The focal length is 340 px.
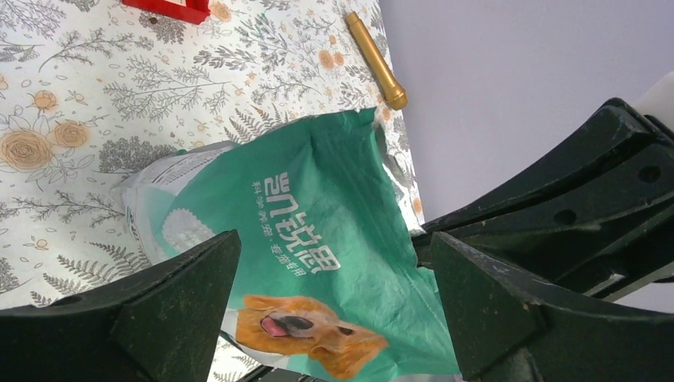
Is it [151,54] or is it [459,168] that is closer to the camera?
[151,54]

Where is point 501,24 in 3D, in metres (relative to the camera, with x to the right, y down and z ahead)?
(0.339, -0.353, 0.702)

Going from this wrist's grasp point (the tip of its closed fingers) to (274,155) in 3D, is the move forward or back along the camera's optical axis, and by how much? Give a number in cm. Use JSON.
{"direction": "forward", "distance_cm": 2.3}

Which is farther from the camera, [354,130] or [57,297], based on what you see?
[57,297]

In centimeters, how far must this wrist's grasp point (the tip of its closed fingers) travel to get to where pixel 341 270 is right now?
3.6

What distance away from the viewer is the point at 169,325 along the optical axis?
8.9 centimetres

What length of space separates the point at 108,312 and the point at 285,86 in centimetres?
56.8

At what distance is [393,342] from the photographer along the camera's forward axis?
0.692ft

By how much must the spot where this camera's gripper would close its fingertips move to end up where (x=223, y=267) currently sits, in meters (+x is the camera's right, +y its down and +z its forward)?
(-0.041, 0.009, -0.021)

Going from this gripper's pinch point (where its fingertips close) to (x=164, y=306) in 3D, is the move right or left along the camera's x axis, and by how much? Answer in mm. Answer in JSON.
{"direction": "left", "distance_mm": 42}

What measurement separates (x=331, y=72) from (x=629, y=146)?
600mm

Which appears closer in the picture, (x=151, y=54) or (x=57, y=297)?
(x=57, y=297)

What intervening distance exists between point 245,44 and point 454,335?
544 millimetres

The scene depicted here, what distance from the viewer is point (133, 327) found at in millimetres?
73

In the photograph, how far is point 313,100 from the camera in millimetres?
637

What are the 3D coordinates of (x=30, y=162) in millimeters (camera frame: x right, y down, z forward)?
(-306, -32, 336)

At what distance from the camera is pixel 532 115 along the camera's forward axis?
705 mm

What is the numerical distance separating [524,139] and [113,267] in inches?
29.91

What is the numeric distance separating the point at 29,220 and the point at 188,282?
0.347 metres

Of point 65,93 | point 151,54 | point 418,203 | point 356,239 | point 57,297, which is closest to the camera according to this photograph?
point 356,239

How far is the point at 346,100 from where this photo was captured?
707 mm

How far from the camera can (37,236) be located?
0.333 m

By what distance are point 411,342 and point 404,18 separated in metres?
0.826

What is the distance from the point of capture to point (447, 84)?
0.803 metres

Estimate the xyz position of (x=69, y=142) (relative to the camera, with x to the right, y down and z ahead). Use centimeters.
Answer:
(-28.8, -5.6, 36.1)

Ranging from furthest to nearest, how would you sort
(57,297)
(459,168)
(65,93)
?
(459,168) → (65,93) → (57,297)

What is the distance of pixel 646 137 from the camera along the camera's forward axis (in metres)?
0.144
